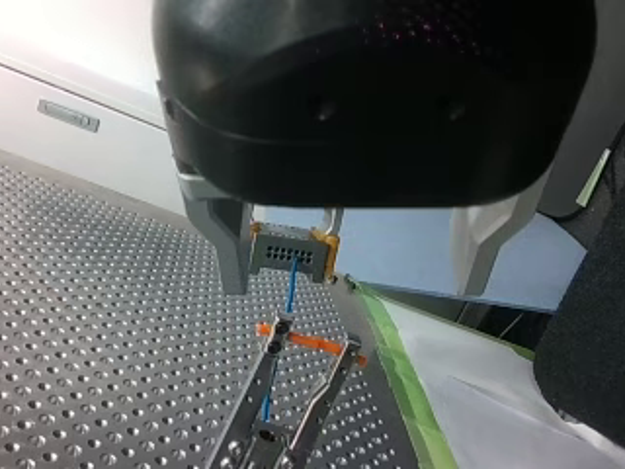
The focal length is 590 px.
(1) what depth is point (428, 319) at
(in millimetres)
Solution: 866 mm, roughly.
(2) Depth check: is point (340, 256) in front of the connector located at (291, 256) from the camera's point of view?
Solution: No.
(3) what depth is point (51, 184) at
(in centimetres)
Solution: Around 72.1 cm.
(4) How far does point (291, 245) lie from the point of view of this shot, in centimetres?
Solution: Estimated at 34.3 cm.
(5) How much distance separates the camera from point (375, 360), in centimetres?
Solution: Looks like 63.1 cm.
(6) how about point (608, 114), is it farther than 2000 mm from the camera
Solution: No.
